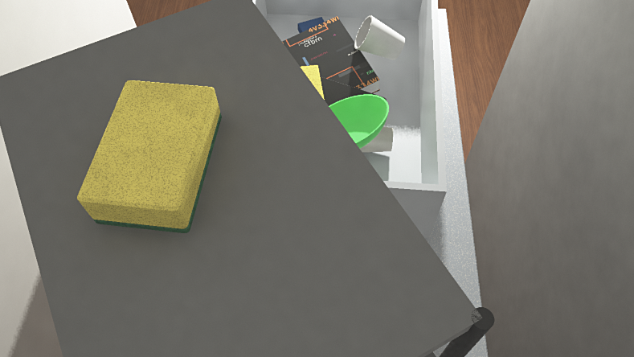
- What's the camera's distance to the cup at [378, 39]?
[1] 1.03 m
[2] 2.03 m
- [1] 1.03 m
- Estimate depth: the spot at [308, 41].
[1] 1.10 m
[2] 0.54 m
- [1] 1.10 m
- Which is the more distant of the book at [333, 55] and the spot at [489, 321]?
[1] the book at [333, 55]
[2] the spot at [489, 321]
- [1] the book at [333, 55]
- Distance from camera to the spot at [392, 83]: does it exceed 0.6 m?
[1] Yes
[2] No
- [1] Yes
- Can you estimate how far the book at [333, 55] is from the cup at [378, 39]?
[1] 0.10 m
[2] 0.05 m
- [1] 0.10 m
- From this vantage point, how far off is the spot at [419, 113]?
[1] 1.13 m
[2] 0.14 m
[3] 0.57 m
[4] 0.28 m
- [1] 1.13 m
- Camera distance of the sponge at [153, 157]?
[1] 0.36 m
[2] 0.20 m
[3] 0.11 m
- [1] 0.36 m
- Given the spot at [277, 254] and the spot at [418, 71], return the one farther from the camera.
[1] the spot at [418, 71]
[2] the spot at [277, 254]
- [1] the spot at [418, 71]
